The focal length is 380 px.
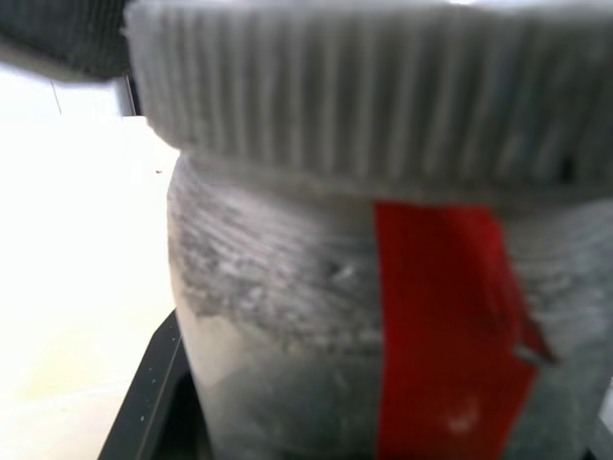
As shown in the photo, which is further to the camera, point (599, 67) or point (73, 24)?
point (73, 24)

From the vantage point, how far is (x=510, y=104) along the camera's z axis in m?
0.04

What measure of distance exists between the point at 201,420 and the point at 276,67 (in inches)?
2.18

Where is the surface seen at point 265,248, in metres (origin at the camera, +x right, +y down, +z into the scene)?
(-0.006, 0.002, 0.054)

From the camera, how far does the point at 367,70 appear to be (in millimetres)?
46

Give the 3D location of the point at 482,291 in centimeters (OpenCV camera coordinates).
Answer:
(2.2, 0.8, 4.8)

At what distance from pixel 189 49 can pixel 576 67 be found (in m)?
0.05

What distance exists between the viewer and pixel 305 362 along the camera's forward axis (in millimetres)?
51

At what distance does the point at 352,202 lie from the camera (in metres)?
0.05

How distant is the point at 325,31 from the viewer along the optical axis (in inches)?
1.78

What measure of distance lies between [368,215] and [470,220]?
0.042 feet

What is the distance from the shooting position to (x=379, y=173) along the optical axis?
4.9cm

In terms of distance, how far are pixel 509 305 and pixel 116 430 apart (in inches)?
2.39

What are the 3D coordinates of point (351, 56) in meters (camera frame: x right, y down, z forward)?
(0.006, -0.021, 0.046)

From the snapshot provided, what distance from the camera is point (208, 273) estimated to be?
59mm

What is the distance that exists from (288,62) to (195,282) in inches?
1.40

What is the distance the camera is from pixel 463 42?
44 mm

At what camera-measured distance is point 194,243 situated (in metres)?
0.06
